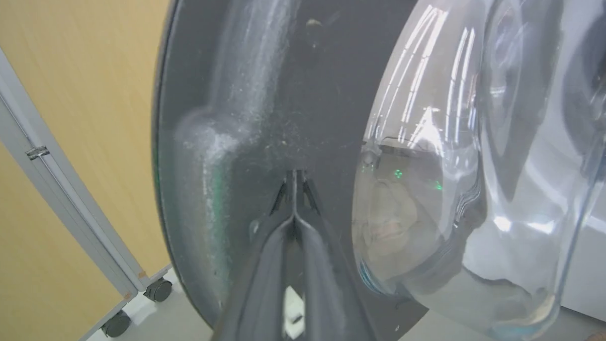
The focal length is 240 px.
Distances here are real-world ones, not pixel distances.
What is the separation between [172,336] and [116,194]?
394 mm

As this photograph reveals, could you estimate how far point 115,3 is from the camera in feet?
1.534

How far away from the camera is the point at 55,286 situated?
20.76 inches

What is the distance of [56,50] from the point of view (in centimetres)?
43.1

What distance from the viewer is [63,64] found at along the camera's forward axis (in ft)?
1.459

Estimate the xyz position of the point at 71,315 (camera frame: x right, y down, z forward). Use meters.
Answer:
(-0.572, 0.359, 0.565)

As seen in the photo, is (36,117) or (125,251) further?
(125,251)

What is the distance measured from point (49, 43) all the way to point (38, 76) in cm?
6.7

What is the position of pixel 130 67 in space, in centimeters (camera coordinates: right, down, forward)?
(-38.9, -23.2, 52.3)

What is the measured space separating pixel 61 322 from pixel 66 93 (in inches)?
21.48

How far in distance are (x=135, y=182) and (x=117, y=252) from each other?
0.191 metres

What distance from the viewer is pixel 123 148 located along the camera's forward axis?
0.559 m

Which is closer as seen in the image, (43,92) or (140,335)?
(43,92)

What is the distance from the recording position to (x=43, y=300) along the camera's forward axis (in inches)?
20.26

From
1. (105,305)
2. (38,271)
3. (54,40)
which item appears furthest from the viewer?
(105,305)

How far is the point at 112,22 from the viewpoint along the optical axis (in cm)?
47.5

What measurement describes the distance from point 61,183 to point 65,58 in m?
0.259

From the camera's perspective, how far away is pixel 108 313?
634 millimetres

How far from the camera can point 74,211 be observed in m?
0.522

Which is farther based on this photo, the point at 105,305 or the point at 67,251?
the point at 105,305

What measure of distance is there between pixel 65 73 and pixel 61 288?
1.602 ft

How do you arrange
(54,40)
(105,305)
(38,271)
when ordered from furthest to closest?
(105,305), (38,271), (54,40)

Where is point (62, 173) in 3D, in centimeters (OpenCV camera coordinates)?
(-51.4, 0.6, 49.0)
